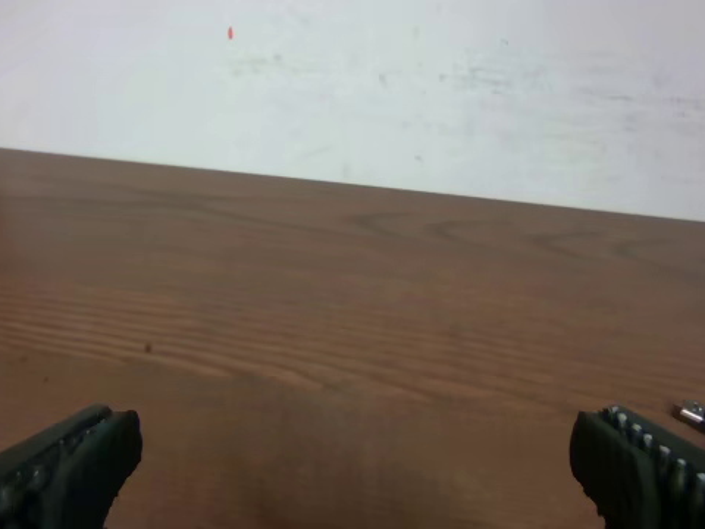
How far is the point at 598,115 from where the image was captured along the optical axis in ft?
1.787

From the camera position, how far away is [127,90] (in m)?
0.588

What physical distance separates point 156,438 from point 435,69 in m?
0.463

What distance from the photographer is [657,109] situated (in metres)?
0.535

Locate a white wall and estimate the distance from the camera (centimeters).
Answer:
(475, 88), 54.4 centimeters

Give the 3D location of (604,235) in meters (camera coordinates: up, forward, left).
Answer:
(0.033, 0.548, -0.293)

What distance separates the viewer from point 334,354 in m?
0.350

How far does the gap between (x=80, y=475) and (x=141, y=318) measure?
1.030 feet

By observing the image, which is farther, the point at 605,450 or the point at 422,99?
the point at 422,99

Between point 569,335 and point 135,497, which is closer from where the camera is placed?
point 135,497

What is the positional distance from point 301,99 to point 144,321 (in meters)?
0.331

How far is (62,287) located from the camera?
39.5cm

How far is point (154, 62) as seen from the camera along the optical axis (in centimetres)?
56.7

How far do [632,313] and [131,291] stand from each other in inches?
17.13

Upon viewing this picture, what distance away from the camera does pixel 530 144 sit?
569 mm

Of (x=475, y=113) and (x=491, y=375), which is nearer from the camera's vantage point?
(x=491, y=375)

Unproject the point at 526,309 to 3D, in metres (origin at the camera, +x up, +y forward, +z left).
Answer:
(-0.039, 0.416, -0.153)

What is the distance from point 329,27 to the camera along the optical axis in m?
0.528
